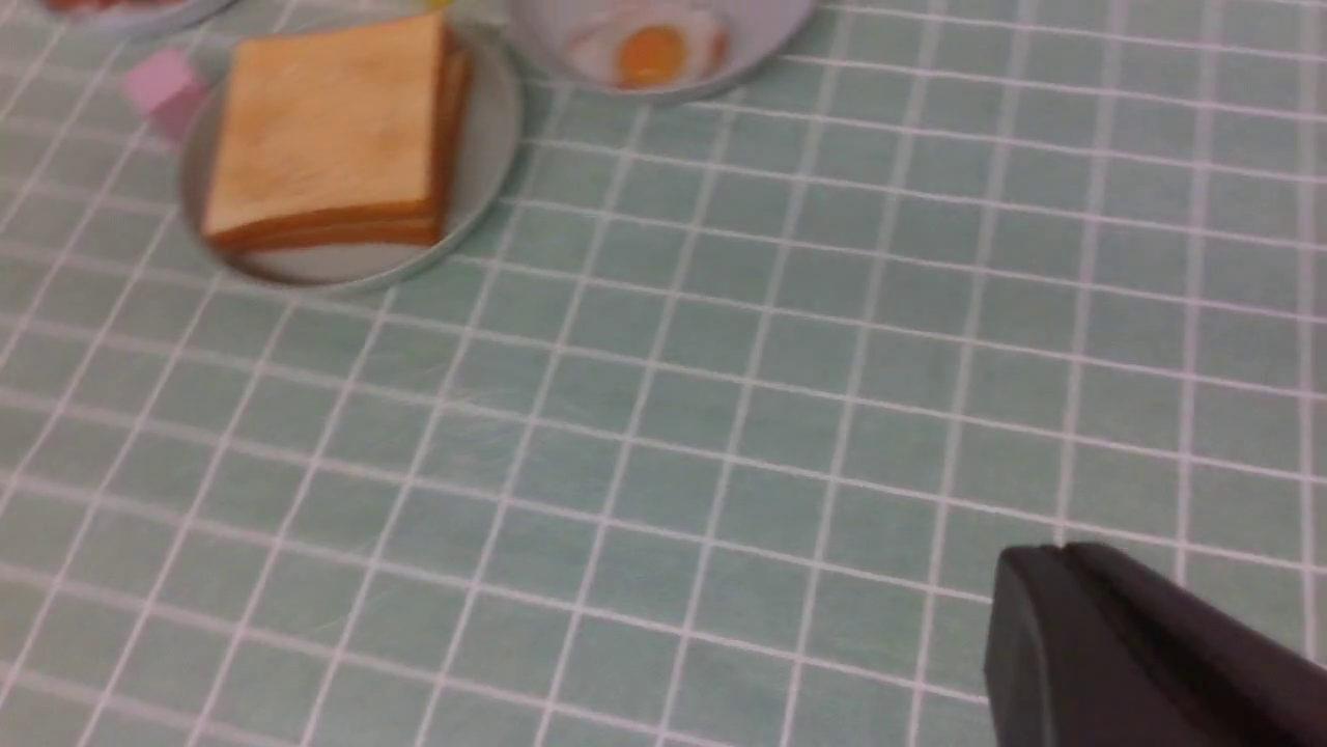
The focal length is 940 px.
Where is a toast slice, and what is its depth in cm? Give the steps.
Pixel: (329, 169)
Edge pixels: (220, 136), (456, 127)
Size in the image = √((456 − 220)² + (136 − 127)²) = 236 px
Actual size ≈ 12.2 cm
Depth = focal length × actual size / size in the image = 940 × 12.2 / 236 = 48.6 cm
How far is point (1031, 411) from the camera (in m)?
0.424
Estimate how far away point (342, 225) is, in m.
0.480
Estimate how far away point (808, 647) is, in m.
0.388
